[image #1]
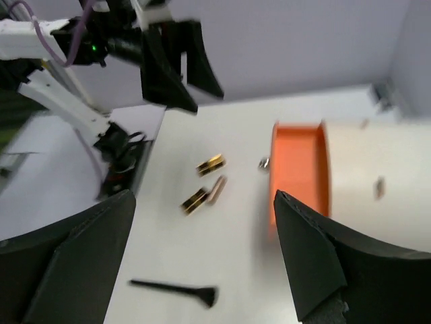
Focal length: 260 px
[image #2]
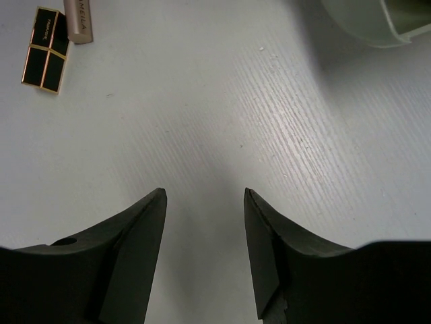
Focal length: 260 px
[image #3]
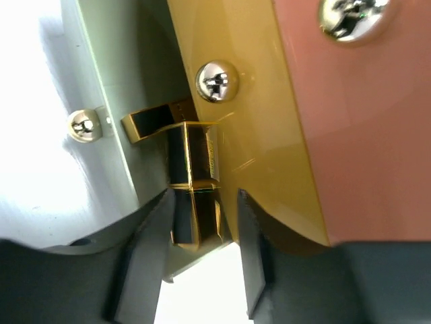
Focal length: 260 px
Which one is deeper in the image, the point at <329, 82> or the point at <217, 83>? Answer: point at <217, 83>
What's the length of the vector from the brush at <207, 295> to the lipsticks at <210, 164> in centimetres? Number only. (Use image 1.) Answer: 31.8
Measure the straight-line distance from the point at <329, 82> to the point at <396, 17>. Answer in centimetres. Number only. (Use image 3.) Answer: 2.7
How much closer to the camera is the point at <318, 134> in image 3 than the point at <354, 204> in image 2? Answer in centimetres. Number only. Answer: 12.1
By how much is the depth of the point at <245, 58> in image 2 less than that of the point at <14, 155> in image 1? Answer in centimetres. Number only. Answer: 71.5
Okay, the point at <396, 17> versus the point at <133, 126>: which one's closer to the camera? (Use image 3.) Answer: point at <396, 17>
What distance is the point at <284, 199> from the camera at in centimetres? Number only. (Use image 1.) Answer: 13.2
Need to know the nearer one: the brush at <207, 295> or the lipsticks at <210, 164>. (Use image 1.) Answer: brush
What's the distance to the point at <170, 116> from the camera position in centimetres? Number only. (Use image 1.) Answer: 90.0
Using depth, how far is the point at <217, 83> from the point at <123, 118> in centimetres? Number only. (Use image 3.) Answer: 6.0
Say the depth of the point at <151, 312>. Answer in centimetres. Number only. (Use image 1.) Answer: 51.0
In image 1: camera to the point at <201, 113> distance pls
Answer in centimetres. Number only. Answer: 86.7
